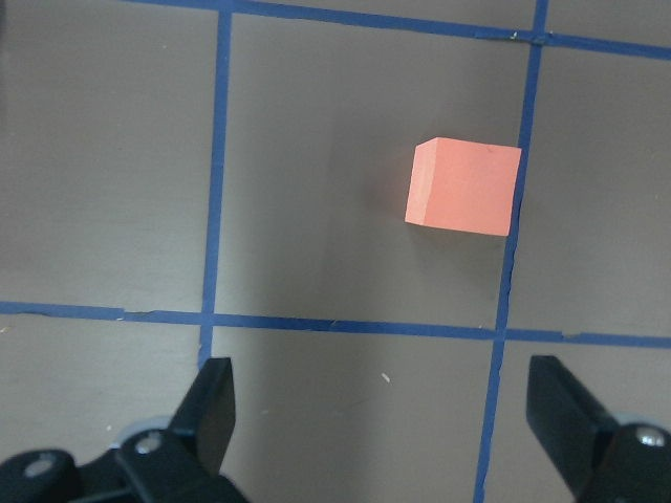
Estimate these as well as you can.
Q1. What's the z-distance of the surface at (x=283, y=266) from the camera (millimeters)?
A1. 388mm

Q2. From this vantage point, how far off is the surface at (x=365, y=274) (millimeters)?
A2. 394mm

Q3. Give me the depth of the surface at (x=642, y=122). [millimeters]
A3. 399mm

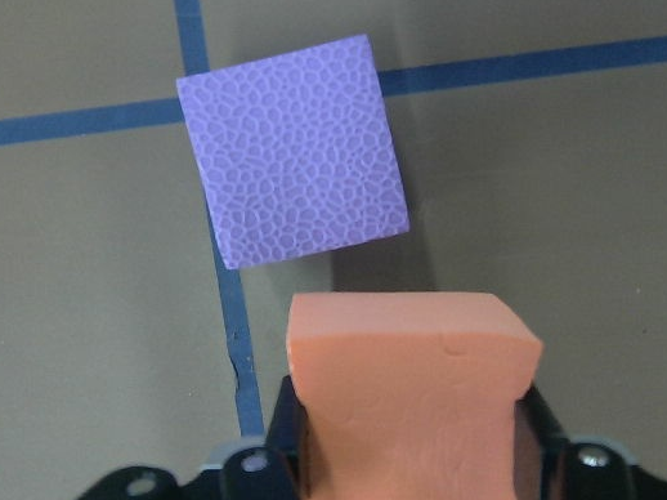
Q4. What's the z-distance of the surface at (x=455, y=264) from the camera (millimeters)?
A4. 245mm

Q5. From this vantage point, how far off is the surface at (x=144, y=224) (millimeters)?
A5. 249mm

Q6. Give me the depth of the surface at (x=522, y=449). [millimeters]
A6. 129mm

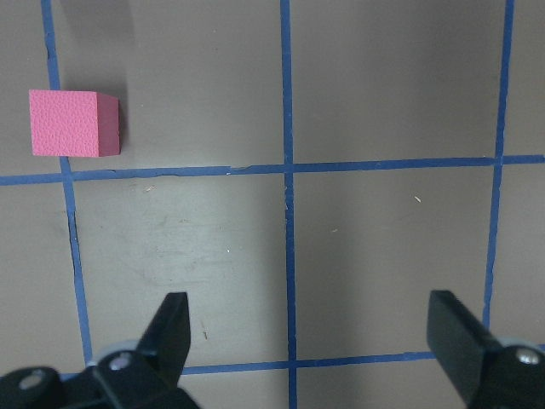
Q7. What's the z-distance of the surface at (x=152, y=118) from the camera (millimeters)?
A7. 422mm

Q8. From this vantage point, how far off is the surface at (x=337, y=134) (millimeters)?
A8. 437mm

Q9. Give me the depth of the surface at (x=149, y=134). [millimeters]
A9. 425mm

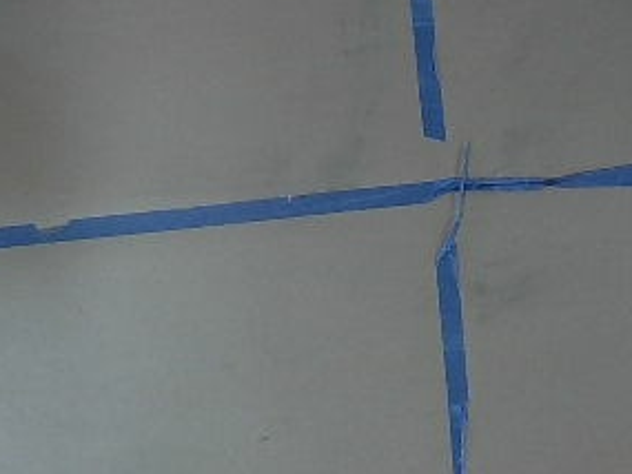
Q10. What's the z-distance of the surface at (x=218, y=207) from the camera (millimeters)?
A10. 479mm

Q11. From this vantage point, how far off is the surface at (x=154, y=446) (millimeters)?
A11. 493mm

Q12. Give me the depth of the surface at (x=424, y=7). [millimeters]
A12. 471mm

